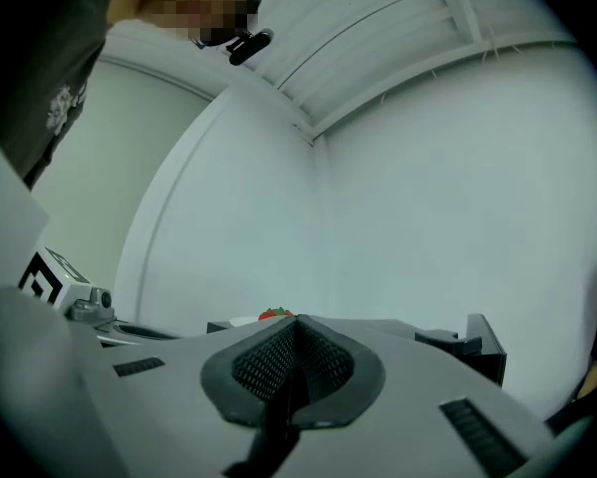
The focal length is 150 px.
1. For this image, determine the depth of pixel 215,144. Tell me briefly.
The range from the camera to pixel 215,144 is 71.6 centimetres.
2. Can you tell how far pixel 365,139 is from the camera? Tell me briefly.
In this image, the depth of pixel 365,139 is roughly 102.6 centimetres.
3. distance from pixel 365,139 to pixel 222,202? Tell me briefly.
Between pixel 365,139 and pixel 222,202, the distance is 115.5 centimetres.
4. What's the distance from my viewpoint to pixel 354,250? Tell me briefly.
Measured from the camera, pixel 354,250 is 90.6 centimetres away.
